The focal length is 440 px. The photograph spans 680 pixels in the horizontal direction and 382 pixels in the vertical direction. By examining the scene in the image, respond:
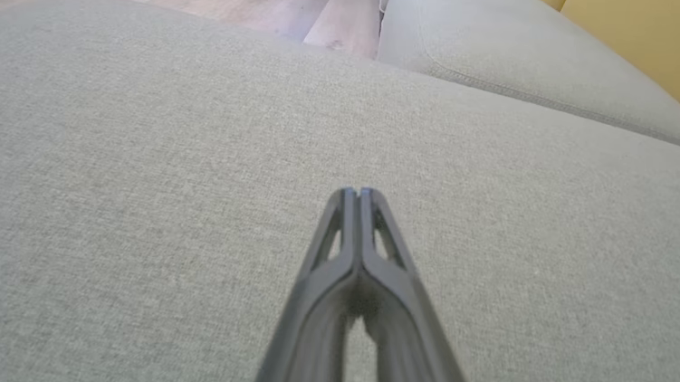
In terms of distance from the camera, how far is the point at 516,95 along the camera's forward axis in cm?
65.1

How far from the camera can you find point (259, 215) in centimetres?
22.3

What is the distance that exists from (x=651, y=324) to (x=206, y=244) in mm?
230

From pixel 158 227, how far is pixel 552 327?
192mm

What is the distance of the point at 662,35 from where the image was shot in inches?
37.75

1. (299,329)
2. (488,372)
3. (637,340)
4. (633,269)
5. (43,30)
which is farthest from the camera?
(43,30)

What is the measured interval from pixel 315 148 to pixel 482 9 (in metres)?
0.809

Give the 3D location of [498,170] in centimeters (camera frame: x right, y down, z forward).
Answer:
(11.2, -1.5, 30.8)

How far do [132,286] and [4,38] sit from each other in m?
0.264

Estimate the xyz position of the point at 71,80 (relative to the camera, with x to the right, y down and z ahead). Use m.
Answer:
(-0.173, -0.072, 0.283)

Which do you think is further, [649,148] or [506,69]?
[506,69]

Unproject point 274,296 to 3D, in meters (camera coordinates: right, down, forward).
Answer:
(-0.028, 0.045, 0.191)

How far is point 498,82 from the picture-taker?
0.644 m

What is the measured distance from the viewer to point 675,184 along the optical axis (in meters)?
0.364

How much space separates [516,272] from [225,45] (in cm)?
30.4

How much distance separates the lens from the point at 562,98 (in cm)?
65.2

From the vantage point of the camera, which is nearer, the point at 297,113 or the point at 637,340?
the point at 637,340

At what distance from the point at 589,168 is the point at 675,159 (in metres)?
0.162

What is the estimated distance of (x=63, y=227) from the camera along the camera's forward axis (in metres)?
0.194

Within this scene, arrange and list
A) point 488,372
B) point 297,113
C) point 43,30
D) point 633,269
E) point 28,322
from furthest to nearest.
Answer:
point 43,30 > point 297,113 > point 633,269 > point 488,372 > point 28,322

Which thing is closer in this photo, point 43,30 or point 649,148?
point 43,30

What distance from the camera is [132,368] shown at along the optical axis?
6.27 inches

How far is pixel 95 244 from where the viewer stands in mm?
191
